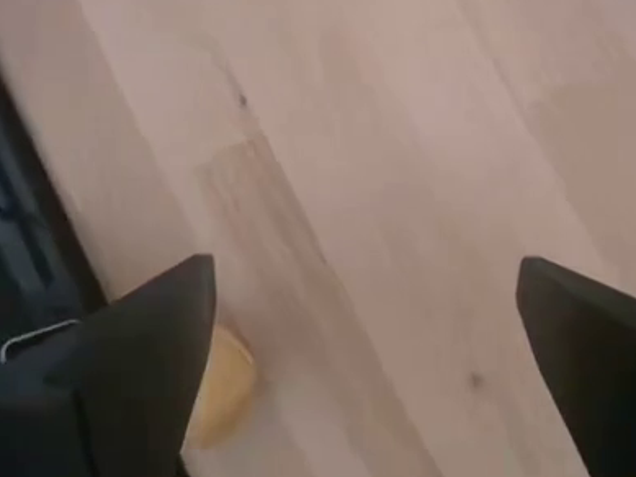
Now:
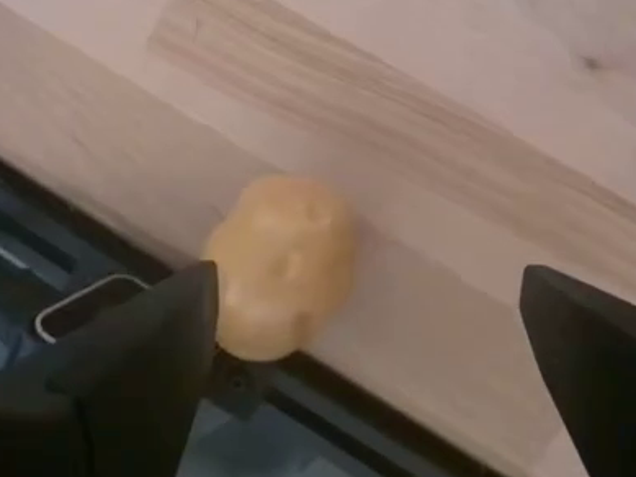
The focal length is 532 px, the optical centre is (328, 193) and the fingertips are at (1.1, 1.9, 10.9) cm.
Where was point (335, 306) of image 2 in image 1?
[219, 438]
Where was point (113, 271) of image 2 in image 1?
[70, 314]
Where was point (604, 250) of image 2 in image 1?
out of view
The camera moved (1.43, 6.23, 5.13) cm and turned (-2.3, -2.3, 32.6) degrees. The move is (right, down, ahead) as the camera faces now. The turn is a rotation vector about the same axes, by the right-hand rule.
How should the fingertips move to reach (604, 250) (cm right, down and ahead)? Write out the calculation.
Same point in image 1: out of view, so can't triangulate
Depth ≈ 16.5 cm
Right of the camera = (x − centre x) × depth / focal length = (604 − 328) × 16.5 / 532 = 8.6 cm
Down from the camera = (y − centre y) × depth / focal length = (250 − 193) × 16.5 / 532 = 1.8 cm
Offset = (right, down, depth) − fingertips = (8.6, 1.8, 16.5) − (1.1, 1.9, 10.9) = (7.5, -0.1, 5.6) cm
Between the fingers? no
